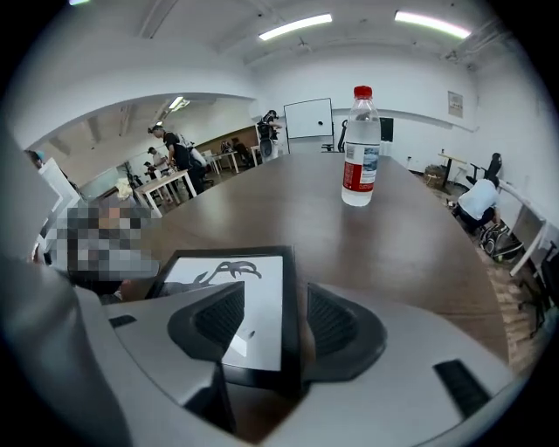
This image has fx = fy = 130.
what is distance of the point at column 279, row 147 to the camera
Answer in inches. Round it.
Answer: 145in
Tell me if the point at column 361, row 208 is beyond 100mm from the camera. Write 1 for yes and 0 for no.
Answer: 1
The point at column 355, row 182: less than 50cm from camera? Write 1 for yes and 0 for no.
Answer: 1
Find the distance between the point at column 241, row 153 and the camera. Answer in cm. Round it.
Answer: 375cm
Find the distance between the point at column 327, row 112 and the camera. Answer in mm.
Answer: 2518mm
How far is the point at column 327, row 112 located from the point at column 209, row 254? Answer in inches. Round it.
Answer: 147in
